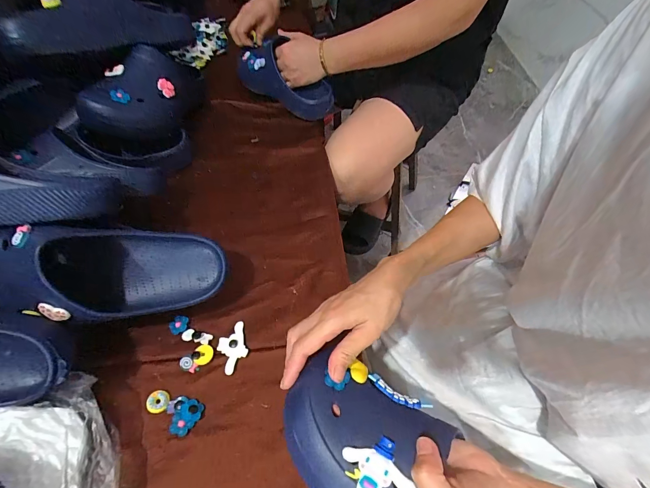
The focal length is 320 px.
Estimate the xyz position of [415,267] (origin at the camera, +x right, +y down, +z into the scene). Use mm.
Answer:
(93, 24, 329)

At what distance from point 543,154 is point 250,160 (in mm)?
458

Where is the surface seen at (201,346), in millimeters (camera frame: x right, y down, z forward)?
(-156, 129, 410)

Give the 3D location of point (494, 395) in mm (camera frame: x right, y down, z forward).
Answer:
(193, 173, 364)

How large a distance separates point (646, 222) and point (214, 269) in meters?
0.40

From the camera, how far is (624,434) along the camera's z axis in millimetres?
213

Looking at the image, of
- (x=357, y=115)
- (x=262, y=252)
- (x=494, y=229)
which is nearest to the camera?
(x=494, y=229)

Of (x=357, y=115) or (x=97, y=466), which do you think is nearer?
(x=97, y=466)

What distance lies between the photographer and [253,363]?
0.40 meters

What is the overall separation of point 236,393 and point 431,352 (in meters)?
0.27

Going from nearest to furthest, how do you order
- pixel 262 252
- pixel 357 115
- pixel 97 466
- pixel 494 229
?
pixel 97 466 < pixel 494 229 < pixel 262 252 < pixel 357 115

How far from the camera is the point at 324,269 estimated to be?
1.525 feet

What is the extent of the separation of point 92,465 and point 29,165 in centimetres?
37.9

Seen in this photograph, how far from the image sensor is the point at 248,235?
511mm

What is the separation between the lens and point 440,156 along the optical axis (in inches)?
57.87

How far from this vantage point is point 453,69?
0.69 metres

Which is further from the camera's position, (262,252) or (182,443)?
(262,252)

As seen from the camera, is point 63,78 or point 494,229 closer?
point 494,229

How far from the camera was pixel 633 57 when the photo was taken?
0.697 feet

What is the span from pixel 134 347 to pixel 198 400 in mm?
116

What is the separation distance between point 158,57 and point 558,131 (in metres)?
0.61

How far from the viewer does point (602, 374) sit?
228mm

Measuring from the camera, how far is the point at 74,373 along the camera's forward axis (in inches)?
14.10
